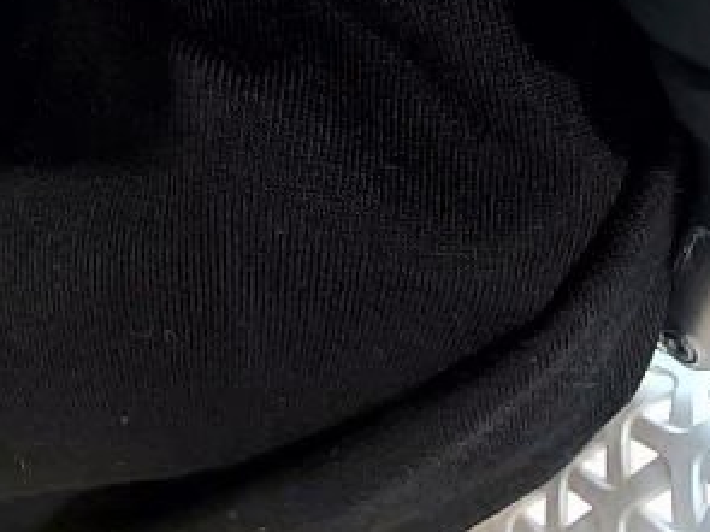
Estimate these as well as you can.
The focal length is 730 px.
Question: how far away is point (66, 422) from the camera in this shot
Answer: Approximately 3.3 inches.

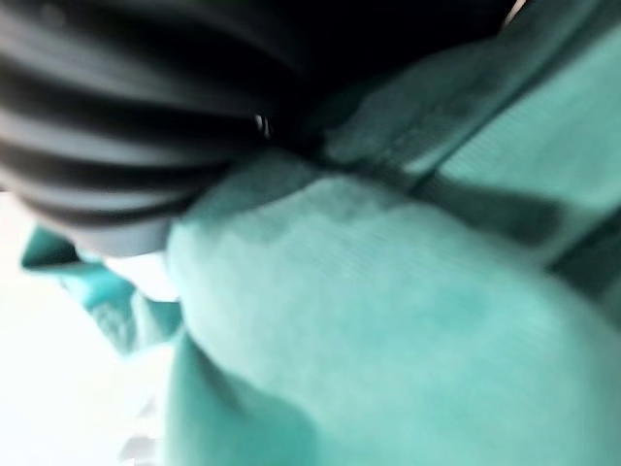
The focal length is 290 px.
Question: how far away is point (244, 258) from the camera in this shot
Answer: Approximately 2.8 inches.

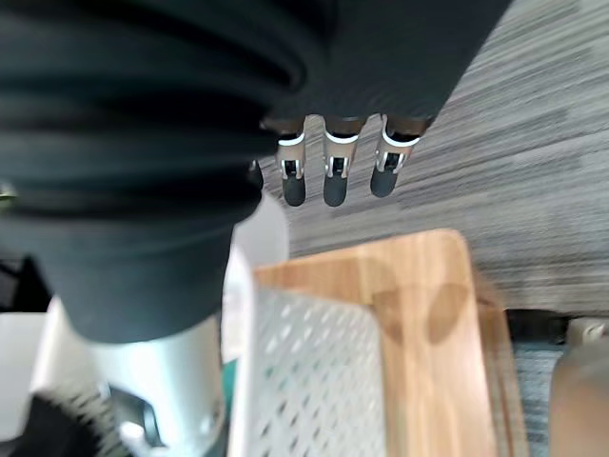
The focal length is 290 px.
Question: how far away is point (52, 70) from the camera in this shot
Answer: Approximately 1.5 inches.

